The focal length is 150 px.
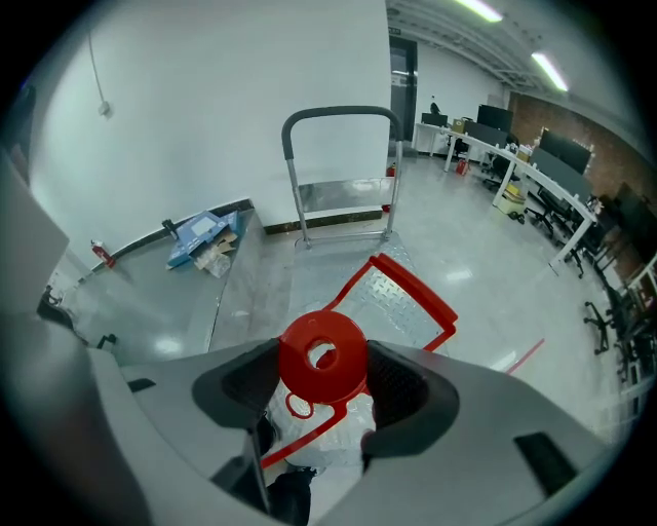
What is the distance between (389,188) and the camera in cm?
64.5

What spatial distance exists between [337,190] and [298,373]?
0.691 m

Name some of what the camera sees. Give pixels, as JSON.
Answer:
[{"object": "red cap", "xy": [322, 355]}]

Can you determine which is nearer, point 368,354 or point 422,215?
point 368,354

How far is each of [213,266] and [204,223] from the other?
0.376 meters

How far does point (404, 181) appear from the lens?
1.751 m

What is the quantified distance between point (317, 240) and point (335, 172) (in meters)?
0.508

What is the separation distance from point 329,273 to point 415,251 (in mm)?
681

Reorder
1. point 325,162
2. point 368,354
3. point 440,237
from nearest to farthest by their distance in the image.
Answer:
1. point 368,354
2. point 325,162
3. point 440,237

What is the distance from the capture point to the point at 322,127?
2.431ft

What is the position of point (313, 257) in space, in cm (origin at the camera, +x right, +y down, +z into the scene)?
(-7.3, -4.0, 82.1)

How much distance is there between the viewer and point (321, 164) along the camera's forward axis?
2.995 feet

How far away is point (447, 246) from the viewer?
1.012m

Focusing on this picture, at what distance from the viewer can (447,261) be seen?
92.5 cm

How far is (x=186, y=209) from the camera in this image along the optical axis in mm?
935

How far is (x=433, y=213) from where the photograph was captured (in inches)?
50.67

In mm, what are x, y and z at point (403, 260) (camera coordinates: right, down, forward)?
(395, -23, 754)

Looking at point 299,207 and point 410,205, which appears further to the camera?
point 410,205
